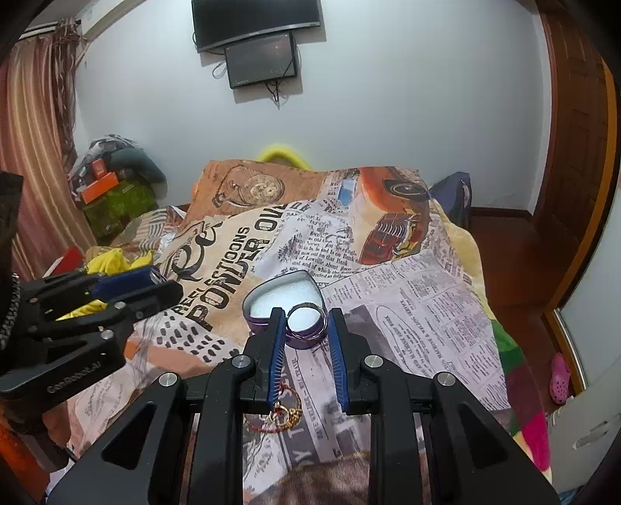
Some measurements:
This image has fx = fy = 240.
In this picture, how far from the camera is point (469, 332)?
23.5 cm.

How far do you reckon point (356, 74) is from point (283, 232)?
123.0 cm.

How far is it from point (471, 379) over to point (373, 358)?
20.9 cm.

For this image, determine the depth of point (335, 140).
131.4 cm.

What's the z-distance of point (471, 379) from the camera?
18.4 cm.

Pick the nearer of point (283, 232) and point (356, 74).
Point (283, 232).

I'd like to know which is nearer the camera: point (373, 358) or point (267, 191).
Point (373, 358).

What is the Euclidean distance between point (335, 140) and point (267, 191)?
89.6 cm.

